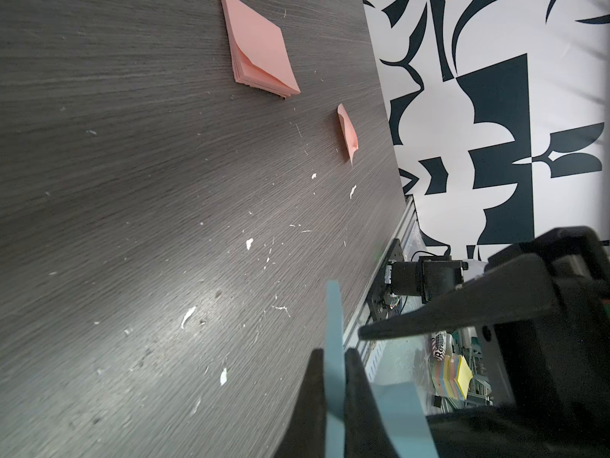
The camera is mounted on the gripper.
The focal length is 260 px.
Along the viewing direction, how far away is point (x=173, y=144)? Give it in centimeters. 19.8 cm
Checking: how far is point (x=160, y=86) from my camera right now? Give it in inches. 7.6 in
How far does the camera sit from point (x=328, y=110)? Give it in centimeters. 38.0 cm
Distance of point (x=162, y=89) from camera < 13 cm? no
